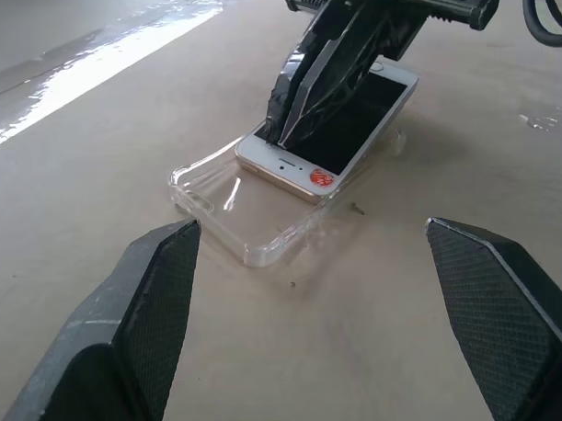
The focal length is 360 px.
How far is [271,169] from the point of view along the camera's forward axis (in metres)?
0.169

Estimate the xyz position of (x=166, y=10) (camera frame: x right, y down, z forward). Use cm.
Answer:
(-10.0, -17.4, 31.2)

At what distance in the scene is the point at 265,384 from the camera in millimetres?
109

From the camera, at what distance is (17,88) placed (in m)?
0.209

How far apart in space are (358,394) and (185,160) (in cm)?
12.8

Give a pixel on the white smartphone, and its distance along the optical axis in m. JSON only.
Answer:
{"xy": [341, 131], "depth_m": 0.182}

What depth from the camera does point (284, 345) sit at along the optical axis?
0.119 metres

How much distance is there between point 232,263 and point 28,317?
0.069 metres

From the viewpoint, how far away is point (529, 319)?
0.061 meters

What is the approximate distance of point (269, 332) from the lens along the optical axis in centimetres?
12.2

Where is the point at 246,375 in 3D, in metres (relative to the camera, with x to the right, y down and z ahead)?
(-0.010, 0.051, 0.111)

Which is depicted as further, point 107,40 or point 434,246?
point 107,40

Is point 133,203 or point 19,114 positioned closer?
point 133,203

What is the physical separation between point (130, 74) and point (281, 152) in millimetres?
127

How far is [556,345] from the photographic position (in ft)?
0.186

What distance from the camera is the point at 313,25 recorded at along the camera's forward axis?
0.163 metres

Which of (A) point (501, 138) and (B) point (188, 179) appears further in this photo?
(A) point (501, 138)

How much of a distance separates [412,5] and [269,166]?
0.314ft
